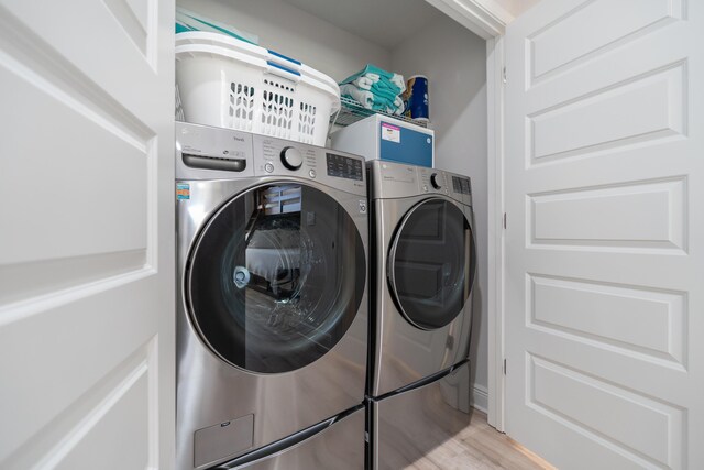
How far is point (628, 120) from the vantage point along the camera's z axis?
1062mm

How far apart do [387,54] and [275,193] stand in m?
1.91

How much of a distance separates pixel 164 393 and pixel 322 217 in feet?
1.99

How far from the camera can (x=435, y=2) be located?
133cm

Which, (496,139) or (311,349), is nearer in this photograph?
(311,349)

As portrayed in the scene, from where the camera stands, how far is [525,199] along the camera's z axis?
139 centimetres

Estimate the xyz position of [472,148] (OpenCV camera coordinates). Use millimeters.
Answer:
(705, -509, 1778)

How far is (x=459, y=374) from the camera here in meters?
1.46

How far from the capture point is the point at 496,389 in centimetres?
150

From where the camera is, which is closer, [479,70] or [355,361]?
[355,361]

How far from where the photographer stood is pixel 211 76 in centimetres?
93

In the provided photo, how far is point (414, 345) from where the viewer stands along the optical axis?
1.24 metres

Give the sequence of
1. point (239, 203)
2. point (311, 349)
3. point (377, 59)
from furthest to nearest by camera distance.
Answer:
point (377, 59) → point (311, 349) → point (239, 203)

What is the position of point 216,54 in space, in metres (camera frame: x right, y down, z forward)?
(-0.41, -0.54, 0.91)

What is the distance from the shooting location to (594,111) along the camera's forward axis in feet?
3.77

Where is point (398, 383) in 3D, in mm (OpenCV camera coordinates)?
(187, 592, 1212)

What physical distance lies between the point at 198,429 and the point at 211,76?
100 cm

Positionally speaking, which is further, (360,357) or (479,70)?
(479,70)

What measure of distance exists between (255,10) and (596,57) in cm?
164

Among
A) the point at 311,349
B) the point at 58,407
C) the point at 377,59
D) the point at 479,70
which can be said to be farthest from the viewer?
the point at 377,59

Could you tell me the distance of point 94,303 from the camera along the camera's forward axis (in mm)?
360

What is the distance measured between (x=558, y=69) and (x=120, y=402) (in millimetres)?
1720

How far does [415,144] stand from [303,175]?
794 millimetres
